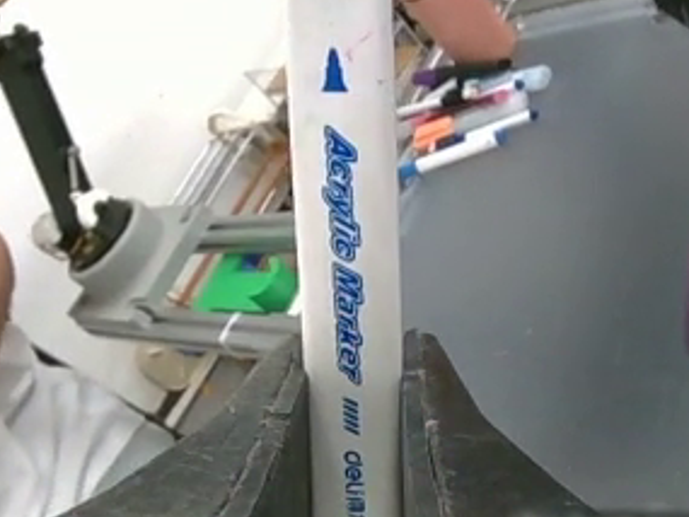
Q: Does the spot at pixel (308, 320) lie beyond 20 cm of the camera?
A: No.
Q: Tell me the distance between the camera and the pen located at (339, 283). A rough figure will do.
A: Approx. 11 cm.
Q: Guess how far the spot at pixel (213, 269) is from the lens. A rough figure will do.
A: Approx. 102 cm.
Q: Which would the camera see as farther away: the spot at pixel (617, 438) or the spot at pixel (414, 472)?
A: The spot at pixel (617, 438).
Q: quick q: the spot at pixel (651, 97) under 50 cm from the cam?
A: No.
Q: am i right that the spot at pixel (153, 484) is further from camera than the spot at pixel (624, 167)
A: No.
